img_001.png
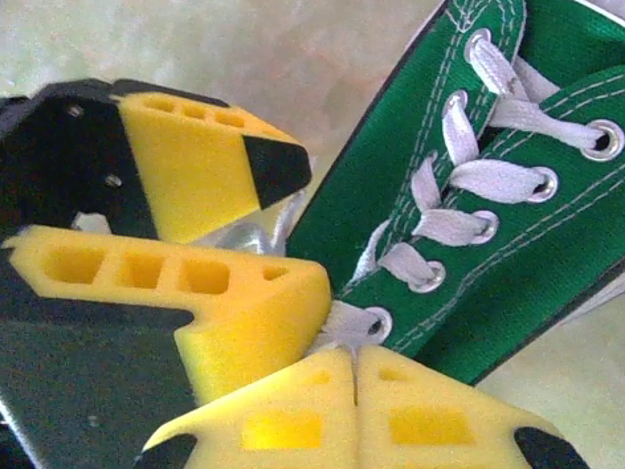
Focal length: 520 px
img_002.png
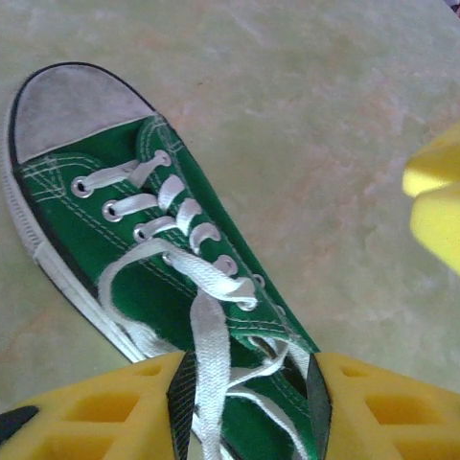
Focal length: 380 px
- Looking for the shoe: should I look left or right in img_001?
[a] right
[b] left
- [a]
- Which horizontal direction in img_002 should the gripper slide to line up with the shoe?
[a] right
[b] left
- [b]
